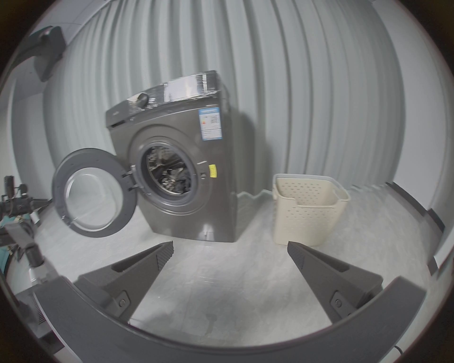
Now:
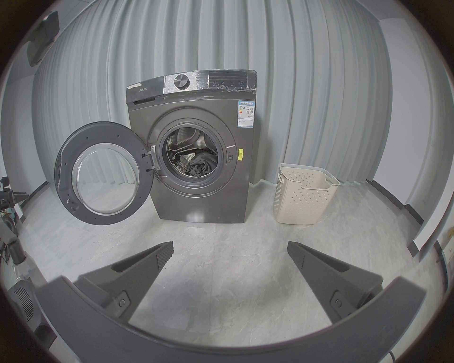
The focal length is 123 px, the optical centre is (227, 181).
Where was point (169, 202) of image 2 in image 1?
[156, 218]
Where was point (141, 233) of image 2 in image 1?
[135, 246]
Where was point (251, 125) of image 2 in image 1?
[219, 136]
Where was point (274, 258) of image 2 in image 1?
[261, 286]
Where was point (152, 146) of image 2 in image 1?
[133, 166]
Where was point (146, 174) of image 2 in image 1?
[129, 193]
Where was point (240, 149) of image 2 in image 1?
[212, 165]
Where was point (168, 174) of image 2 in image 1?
[150, 191]
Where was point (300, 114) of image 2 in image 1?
[302, 113]
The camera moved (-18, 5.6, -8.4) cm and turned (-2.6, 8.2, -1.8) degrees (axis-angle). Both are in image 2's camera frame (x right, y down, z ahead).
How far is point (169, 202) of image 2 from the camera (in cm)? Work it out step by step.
Match in image 1: (156, 218)
Lens distortion: too large to triangulate
Depth by eye: about 70.3 cm
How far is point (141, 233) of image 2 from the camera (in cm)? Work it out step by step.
Match in image 1: (135, 246)
Lens distortion: too large to triangulate
Depth by eye: about 68.4 cm
